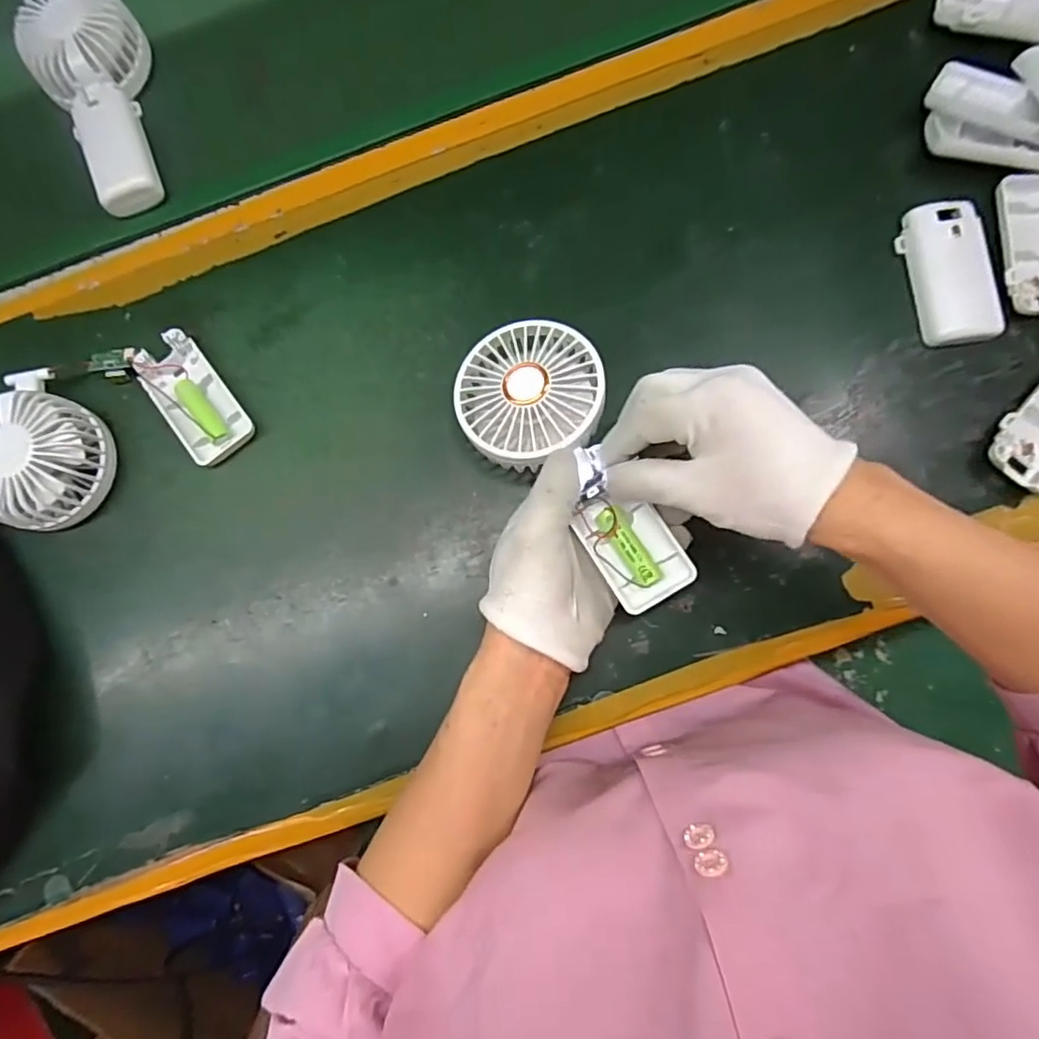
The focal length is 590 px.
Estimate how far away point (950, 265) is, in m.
0.372
